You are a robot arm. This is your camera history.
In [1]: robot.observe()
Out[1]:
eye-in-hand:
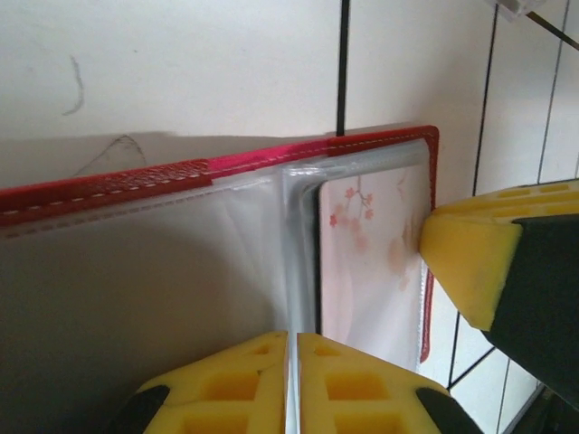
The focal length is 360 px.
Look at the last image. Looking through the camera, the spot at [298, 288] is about 99 millimeters away.
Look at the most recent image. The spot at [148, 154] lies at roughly 72 millimeters from the camera.
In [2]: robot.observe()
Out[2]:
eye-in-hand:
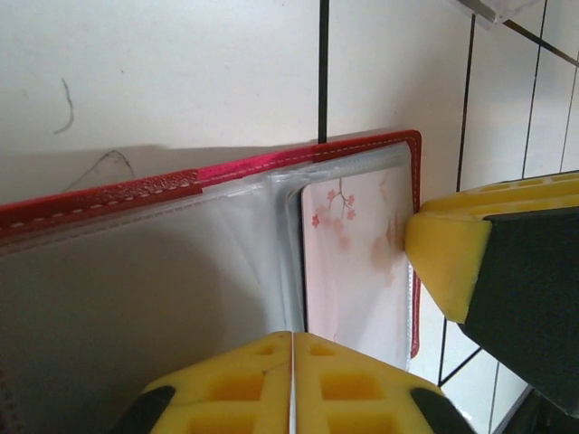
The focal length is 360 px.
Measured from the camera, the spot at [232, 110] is 90 millimeters away.
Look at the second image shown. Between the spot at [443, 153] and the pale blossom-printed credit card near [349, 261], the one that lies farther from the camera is the spot at [443, 153].
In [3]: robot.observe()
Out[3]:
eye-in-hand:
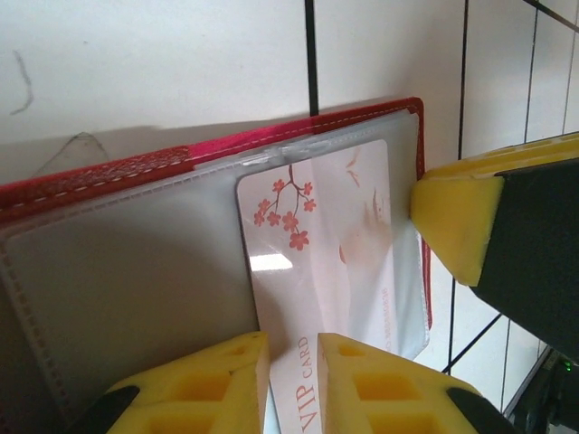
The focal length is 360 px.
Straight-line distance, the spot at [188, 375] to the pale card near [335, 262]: 56 millimeters.
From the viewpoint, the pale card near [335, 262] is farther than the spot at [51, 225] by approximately 48 millimeters.
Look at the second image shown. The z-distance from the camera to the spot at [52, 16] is 63 millimeters.
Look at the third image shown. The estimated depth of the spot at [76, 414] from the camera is 69 millimeters.
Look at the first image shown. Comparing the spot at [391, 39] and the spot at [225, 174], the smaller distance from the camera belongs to the spot at [225, 174].
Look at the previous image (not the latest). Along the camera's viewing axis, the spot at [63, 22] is 65 millimeters out.
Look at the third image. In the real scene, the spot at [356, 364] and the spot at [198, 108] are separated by 65 millimeters, point to point.
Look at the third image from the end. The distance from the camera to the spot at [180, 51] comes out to 73 millimeters.
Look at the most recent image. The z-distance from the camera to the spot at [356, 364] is 72 millimeters.
